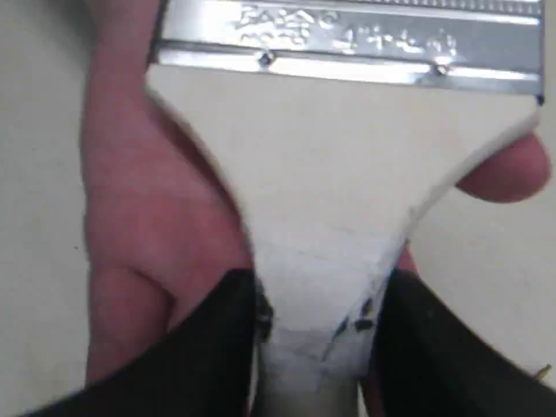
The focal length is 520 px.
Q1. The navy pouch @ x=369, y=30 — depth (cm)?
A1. Can't see any navy pouch

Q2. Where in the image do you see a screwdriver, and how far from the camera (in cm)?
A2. Not in view

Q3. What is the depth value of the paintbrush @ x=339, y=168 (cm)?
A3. 10.0

